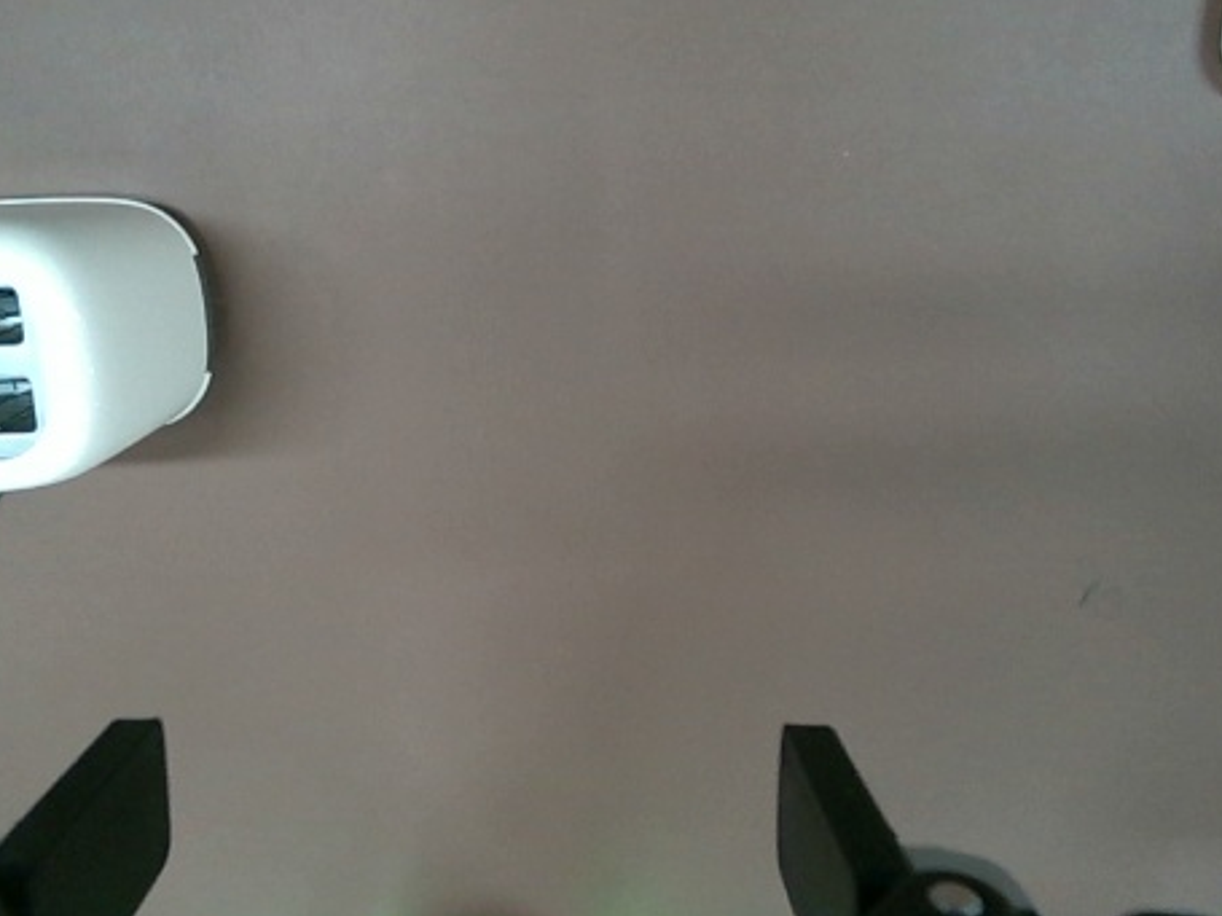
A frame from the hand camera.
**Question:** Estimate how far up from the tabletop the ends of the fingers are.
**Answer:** The tips are 0.464 metres up.

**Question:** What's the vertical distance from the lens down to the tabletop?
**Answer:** The camera is at 0.611 metres.

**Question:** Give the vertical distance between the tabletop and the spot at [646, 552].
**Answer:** Its height is 0.000 metres.

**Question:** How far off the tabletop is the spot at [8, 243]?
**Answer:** Its height is 0.142 metres.

